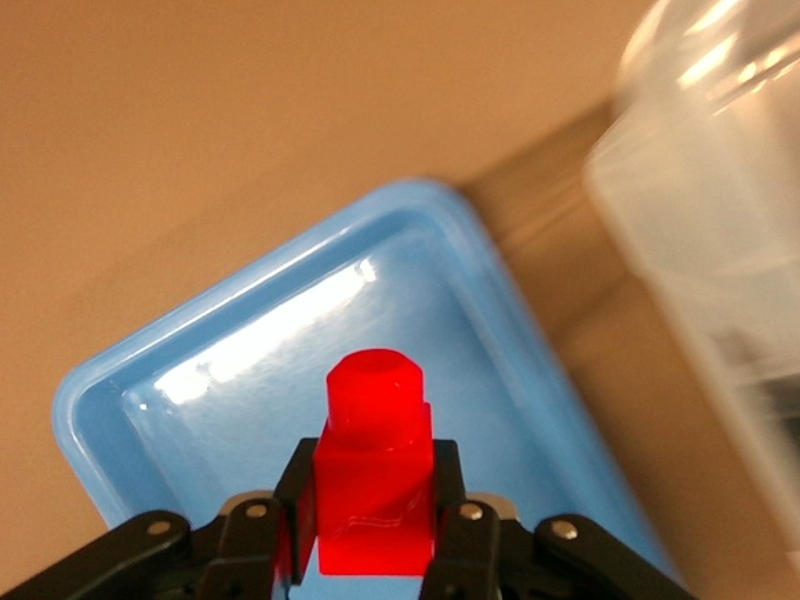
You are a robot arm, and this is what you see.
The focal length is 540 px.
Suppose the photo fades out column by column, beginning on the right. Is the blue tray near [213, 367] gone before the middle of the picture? No
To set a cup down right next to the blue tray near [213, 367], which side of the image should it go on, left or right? Left
